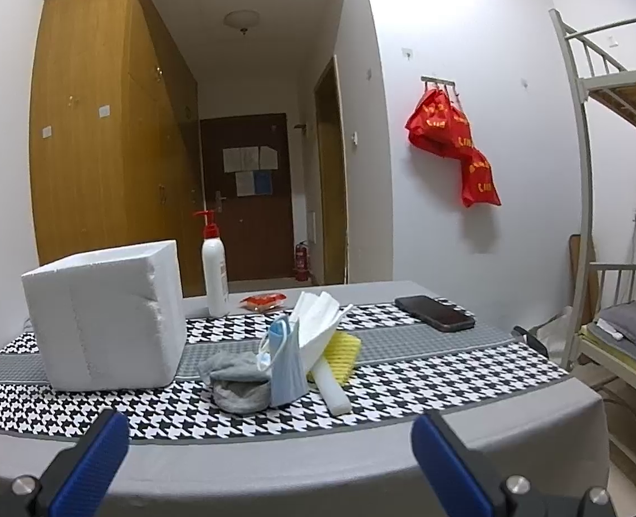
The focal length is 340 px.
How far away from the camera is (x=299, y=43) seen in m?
2.915

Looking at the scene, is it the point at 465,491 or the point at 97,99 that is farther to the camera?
the point at 97,99

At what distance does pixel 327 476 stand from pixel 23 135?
2.026 meters

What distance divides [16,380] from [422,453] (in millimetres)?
552

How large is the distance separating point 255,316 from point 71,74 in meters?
1.763

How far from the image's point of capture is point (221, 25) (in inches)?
93.75

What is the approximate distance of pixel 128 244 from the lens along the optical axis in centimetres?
149.9

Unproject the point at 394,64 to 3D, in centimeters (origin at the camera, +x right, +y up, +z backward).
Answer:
(40.4, 97.4, -148.3)

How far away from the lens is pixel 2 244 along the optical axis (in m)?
1.081

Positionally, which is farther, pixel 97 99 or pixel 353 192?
pixel 353 192

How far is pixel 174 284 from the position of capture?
450mm

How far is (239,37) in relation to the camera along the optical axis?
2666 mm

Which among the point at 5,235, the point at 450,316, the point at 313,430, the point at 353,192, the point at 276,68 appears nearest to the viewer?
the point at 313,430

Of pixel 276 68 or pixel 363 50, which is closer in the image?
pixel 363 50

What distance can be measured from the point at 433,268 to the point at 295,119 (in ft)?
9.941

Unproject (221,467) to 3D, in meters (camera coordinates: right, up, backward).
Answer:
(-0.076, -0.170, -0.232)

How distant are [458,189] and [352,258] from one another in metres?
0.931

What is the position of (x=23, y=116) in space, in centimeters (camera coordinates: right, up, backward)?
(-149.7, 86.2, -119.7)

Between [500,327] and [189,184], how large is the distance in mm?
2890

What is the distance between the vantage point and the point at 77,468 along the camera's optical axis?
58 mm

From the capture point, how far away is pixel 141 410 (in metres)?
0.307

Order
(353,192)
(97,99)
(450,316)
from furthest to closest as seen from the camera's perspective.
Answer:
(353,192) → (97,99) → (450,316)

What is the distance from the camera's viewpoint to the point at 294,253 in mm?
4226
